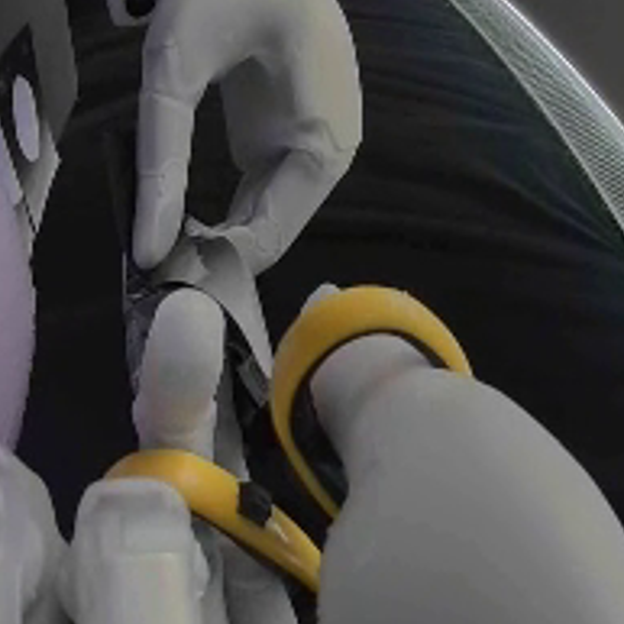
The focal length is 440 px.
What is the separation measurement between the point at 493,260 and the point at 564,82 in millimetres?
992

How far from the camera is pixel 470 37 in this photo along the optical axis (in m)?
2.08

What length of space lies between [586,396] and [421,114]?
0.93 metres

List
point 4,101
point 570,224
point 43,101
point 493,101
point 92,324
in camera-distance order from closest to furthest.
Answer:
point 4,101 < point 43,101 < point 92,324 < point 570,224 < point 493,101

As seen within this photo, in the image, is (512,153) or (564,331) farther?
(512,153)

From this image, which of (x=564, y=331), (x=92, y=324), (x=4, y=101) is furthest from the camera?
(x=564, y=331)

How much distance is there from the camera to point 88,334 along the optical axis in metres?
0.79

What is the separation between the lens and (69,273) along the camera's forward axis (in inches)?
34.05

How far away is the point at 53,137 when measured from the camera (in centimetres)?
54.5

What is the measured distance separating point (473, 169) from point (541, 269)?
1.159 feet

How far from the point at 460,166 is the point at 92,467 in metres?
1.21

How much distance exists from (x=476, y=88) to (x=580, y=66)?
434 millimetres

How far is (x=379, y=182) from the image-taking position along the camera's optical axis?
119.1 cm

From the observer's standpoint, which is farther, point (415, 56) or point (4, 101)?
point (415, 56)

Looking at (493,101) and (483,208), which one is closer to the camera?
(483,208)

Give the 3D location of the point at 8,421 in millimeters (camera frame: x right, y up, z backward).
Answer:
(-112, -27, -135)

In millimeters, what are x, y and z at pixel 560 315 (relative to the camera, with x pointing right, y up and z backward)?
(653, 18, -1050)

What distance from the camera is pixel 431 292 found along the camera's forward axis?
0.99 metres

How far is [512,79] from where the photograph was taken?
187.4 cm

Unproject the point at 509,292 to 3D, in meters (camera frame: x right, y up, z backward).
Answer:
(0.498, 0.055, -1.052)

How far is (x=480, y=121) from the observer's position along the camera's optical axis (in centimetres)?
154.1

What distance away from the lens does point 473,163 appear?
1358 mm
